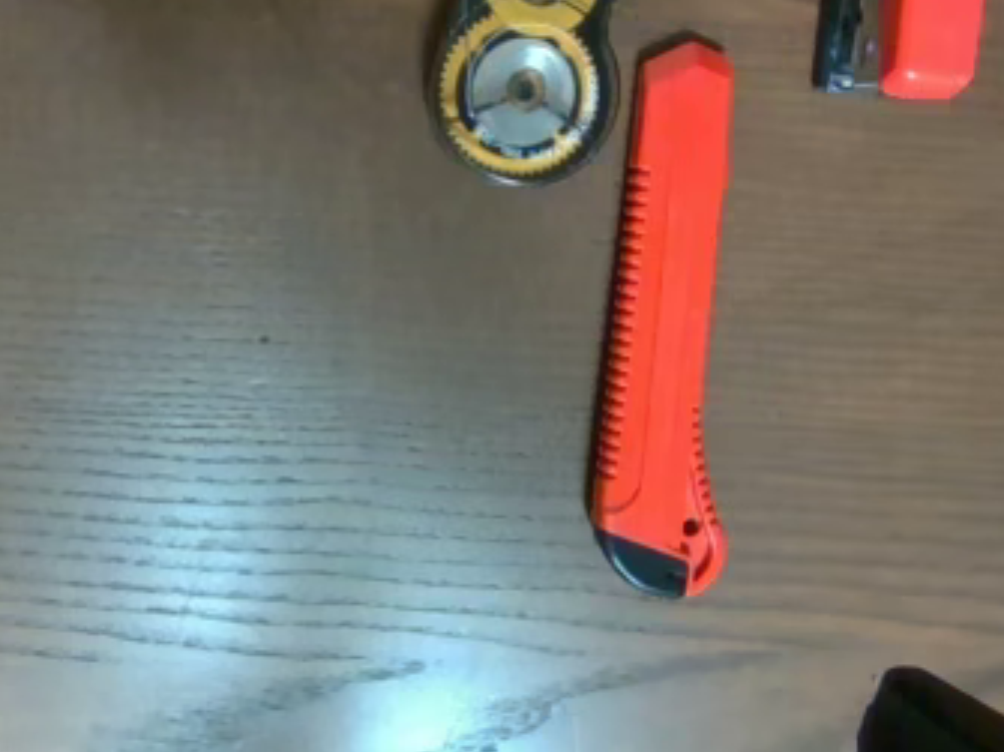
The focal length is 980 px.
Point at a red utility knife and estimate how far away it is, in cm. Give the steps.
Location: (654, 516)
Endpoints: (658, 594), (665, 52)
Apparent span = √((665 − 658)² + (594 − 52)²) = 542 px
Real span ≈ 14.5 cm
Depth = focal length × real span ÷ apparent span = 980 × 14.5 ÷ 542 = 26.2 cm
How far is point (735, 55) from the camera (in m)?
0.26
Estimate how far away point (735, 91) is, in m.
0.26
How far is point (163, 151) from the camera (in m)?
0.25
